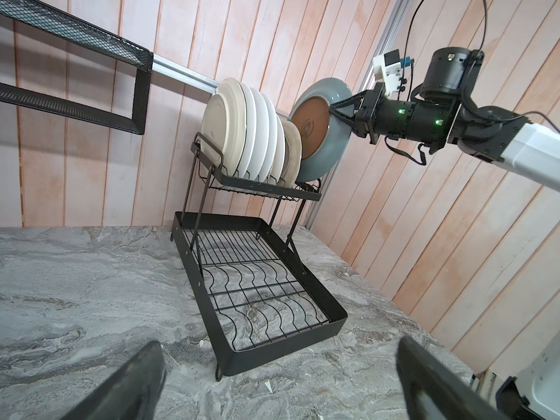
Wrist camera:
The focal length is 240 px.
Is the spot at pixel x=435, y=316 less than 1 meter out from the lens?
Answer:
Yes.
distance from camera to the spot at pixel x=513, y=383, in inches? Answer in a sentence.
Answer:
In camera coordinates, the spot at pixel x=513, y=383 has a depth of 15.2 inches.
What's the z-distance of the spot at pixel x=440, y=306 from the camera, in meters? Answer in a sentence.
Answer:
From the lens, the spot at pixel x=440, y=306 is about 0.732 meters away.
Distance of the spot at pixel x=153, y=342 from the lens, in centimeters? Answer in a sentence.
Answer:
Along the camera's viewing axis, the spot at pixel x=153, y=342 is 8.8 centimeters out.
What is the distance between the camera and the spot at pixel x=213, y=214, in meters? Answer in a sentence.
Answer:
The estimated depth of the spot at pixel x=213, y=214 from the camera is 0.677 meters.
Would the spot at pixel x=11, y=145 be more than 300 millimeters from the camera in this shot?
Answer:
Yes.
